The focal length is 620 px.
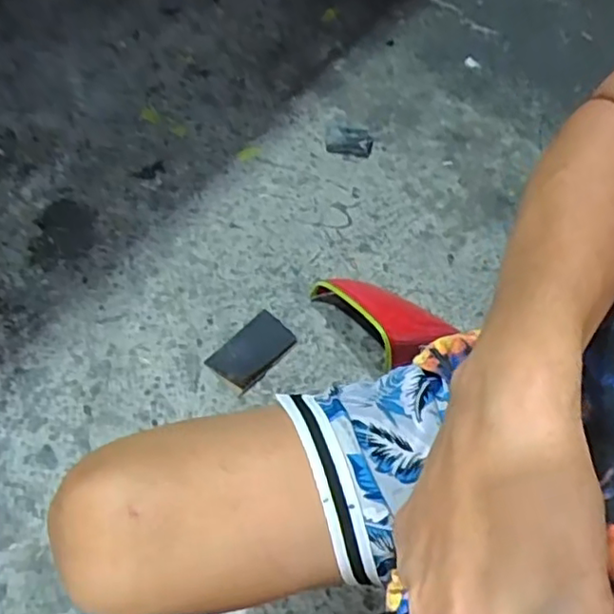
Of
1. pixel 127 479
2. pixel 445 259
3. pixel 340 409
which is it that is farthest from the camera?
pixel 445 259

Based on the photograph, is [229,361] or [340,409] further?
[229,361]

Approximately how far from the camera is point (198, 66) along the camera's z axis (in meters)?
1.156

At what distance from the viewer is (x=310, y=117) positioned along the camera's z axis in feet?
3.580

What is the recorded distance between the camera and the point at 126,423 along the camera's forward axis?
819 millimetres

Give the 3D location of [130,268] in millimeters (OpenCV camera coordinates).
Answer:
(-264, -58, 933)

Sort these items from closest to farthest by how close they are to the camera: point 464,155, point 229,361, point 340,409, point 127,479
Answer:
point 127,479
point 340,409
point 229,361
point 464,155

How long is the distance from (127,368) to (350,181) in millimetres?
458

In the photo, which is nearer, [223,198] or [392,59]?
[223,198]

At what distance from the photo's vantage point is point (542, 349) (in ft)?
0.764

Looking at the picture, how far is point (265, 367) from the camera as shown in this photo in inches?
33.68

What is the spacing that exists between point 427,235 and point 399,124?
0.783 ft

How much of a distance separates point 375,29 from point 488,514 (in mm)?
1160

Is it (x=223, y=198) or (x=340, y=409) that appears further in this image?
(x=223, y=198)

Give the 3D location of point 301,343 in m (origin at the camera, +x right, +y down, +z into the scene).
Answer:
(-0.007, 0.052, 0.880)

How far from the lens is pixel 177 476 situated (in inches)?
14.75

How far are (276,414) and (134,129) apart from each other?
0.786 metres

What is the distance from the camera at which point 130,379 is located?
84.5cm

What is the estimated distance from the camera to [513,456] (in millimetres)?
215

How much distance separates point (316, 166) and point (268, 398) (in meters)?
0.411

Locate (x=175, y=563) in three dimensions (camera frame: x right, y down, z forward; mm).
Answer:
(-77, 149, 363)

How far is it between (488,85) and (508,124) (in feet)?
0.273

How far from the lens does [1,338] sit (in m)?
0.864
